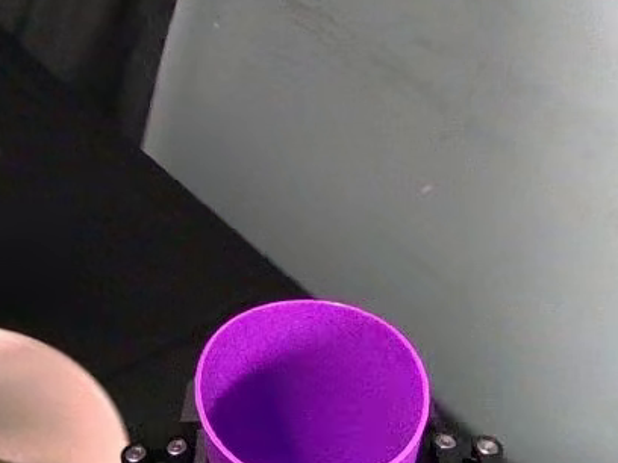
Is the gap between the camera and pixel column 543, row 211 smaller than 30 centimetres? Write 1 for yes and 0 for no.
0

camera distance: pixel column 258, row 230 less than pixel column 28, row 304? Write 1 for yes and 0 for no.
0

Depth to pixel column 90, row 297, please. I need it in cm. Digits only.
42.0

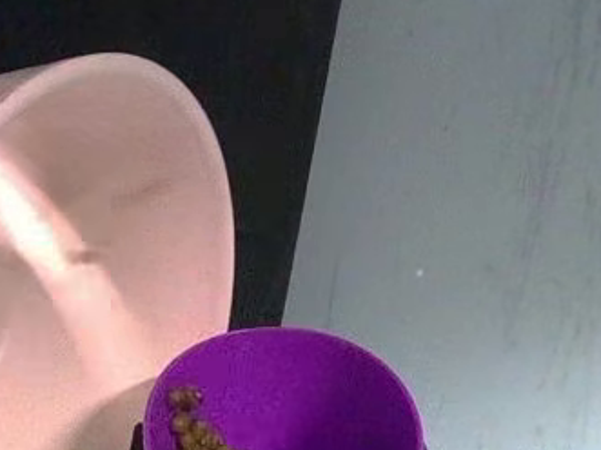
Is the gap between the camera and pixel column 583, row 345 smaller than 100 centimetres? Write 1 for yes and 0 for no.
1

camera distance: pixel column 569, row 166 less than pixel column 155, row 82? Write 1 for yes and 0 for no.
0

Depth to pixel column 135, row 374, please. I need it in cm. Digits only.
22.0

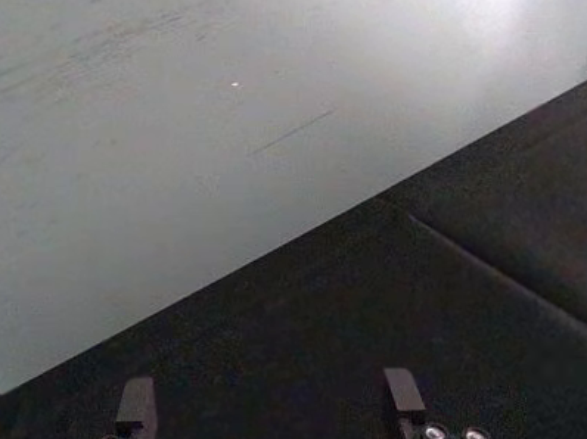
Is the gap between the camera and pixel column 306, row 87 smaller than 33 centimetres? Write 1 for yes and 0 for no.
0

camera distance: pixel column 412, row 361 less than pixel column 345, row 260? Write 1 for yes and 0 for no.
1

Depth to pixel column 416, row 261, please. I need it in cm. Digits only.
37.2

